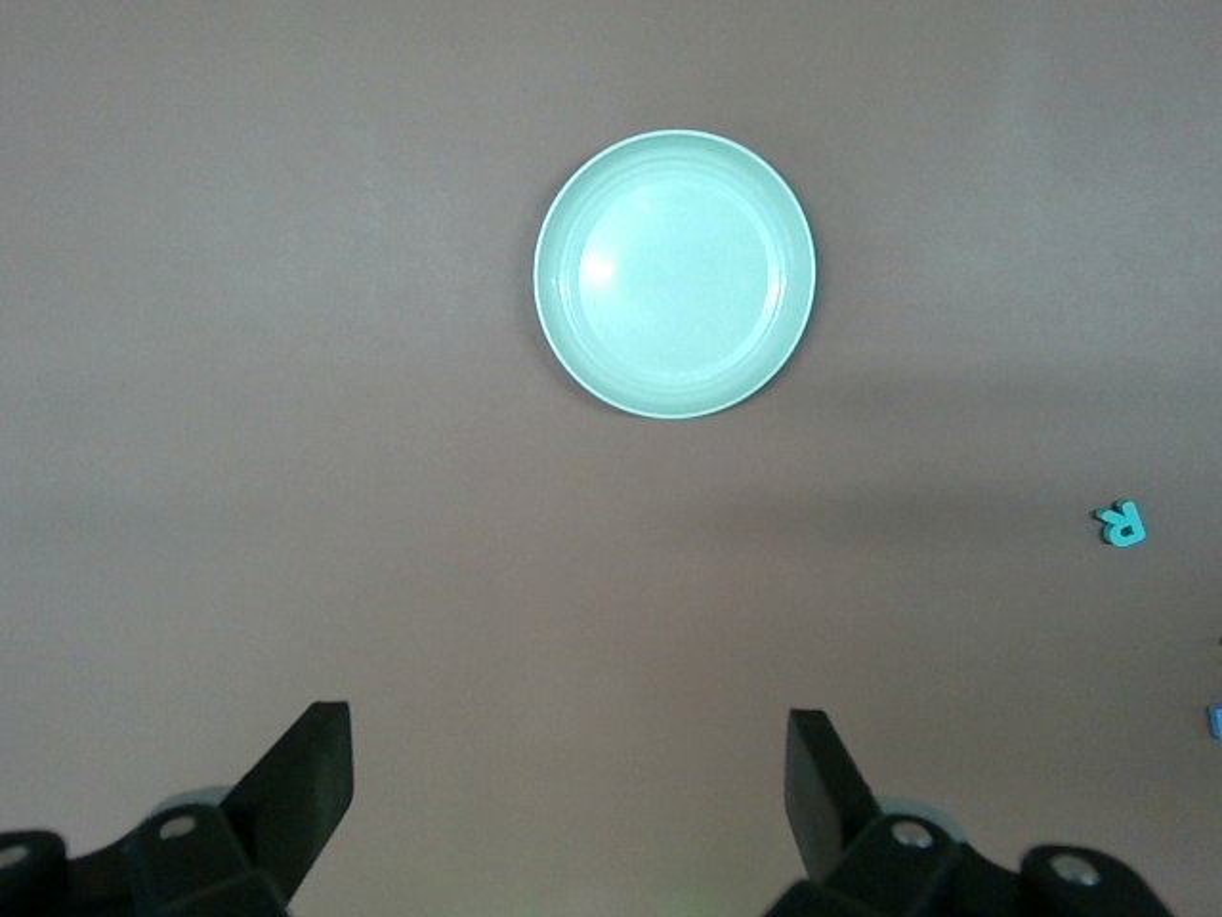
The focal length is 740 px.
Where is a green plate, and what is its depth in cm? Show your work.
Location: (676, 247)
Edges: (674, 130), (674, 417)
Size in the image = 417 − 130 = 287 px
Real size ≈ 19.8 cm
Depth = focal length × real size ÷ size in the image = 740 × 19.8 ÷ 287 = 51.1 cm
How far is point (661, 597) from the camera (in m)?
0.598
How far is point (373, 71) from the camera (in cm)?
52.6
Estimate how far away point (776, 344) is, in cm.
53.5
